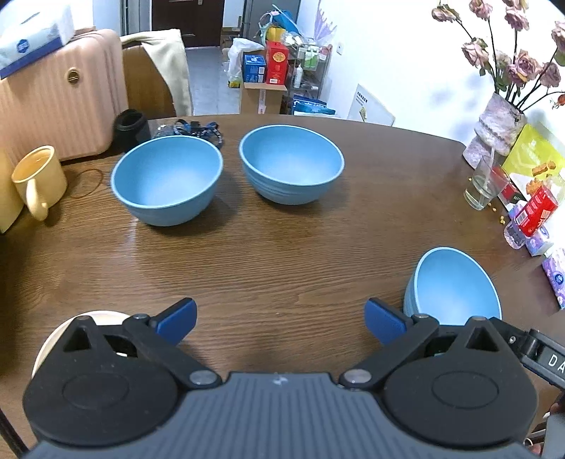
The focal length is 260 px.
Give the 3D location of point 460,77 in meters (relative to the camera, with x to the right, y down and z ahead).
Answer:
(0.654, -0.580, 0.677)

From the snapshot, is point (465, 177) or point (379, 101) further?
point (379, 101)

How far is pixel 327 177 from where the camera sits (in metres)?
0.395

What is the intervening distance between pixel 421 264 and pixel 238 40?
7.191ft

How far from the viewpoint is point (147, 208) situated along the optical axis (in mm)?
262

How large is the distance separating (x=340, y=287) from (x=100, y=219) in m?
0.358

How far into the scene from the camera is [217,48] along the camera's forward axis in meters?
3.504

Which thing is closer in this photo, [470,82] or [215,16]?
[470,82]

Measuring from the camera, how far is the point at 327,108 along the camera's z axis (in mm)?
1807

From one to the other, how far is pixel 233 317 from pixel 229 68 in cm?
221.1

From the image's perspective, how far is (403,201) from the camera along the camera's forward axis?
1.478 ft

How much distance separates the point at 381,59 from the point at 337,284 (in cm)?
134.5

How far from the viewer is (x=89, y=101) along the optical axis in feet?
1.014

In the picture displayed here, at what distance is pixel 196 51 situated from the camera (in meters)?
3.364

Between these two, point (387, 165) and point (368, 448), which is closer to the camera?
point (368, 448)

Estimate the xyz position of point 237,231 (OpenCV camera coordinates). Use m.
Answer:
(-0.060, -0.005, 0.353)

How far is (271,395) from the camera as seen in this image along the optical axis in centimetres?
5.3
